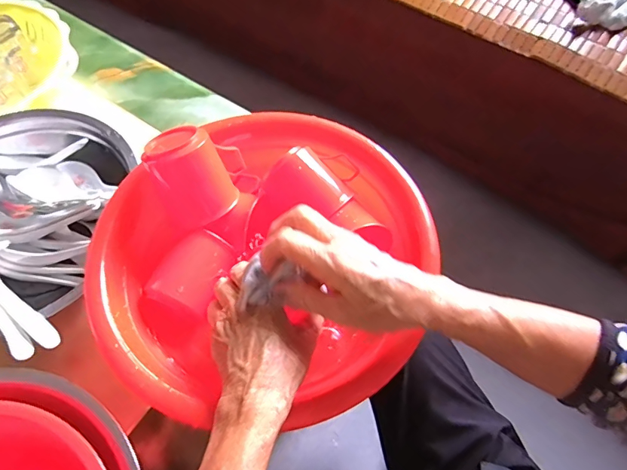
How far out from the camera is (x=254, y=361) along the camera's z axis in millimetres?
298

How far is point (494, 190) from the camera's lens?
3.329 ft

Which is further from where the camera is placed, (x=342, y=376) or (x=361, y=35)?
(x=361, y=35)

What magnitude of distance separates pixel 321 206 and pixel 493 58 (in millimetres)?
553

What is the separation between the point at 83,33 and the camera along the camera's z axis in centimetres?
66.0

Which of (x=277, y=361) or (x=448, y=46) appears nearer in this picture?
(x=277, y=361)

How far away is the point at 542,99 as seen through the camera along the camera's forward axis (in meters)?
0.78

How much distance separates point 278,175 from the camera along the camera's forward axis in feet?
1.44

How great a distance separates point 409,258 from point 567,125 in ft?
1.91

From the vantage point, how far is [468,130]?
37.21 inches

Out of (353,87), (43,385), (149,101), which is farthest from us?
(353,87)

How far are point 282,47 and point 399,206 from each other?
29.77 inches

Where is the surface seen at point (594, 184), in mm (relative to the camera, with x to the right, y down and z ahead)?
(546, -97, 839)

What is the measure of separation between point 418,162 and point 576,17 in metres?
0.44

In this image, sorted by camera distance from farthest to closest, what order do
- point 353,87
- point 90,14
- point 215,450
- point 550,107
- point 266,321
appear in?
point 90,14 > point 353,87 > point 550,107 > point 266,321 > point 215,450

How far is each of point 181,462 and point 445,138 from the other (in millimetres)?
858

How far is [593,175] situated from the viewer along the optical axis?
0.83 m

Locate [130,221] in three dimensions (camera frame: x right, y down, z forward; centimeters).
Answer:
(-17.1, -1.3, 40.4)

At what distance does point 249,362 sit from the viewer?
0.979 feet

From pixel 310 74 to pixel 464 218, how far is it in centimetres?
53.4

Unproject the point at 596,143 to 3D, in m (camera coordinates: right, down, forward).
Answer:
(0.506, -0.164, 0.774)

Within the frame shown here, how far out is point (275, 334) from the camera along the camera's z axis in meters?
0.31
